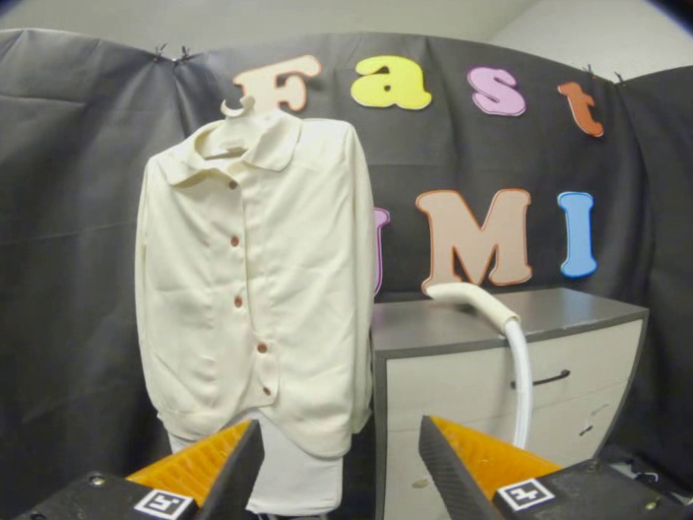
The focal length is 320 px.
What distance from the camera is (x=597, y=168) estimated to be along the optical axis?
79.8cm

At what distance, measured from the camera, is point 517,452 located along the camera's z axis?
90 mm

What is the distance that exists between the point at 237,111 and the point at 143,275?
0.376 meters

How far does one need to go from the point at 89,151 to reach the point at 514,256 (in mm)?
1163

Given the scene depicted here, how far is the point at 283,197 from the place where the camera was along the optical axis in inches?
18.54

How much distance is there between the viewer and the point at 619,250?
0.810 metres

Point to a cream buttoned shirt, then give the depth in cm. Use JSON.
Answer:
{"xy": [252, 287], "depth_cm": 46.7}

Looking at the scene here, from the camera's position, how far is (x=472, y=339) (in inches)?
16.59

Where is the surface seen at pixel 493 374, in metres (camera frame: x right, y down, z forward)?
(0.221, 0.191, 0.417)

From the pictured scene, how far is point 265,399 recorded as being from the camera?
0.437 m

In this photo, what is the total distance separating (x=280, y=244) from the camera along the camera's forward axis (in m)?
0.468

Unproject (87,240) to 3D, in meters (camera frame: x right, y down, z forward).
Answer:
(-0.575, -0.068, 0.547)

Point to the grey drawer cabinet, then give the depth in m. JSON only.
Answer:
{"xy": [493, 375], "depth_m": 0.417}

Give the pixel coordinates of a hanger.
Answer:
[241,117]

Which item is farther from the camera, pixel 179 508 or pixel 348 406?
pixel 348 406

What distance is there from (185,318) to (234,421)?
0.210 m

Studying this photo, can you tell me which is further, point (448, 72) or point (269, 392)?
point (448, 72)

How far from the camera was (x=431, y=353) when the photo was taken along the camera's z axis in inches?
16.44

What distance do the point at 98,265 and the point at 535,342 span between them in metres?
0.863

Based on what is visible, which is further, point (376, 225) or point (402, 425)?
point (376, 225)
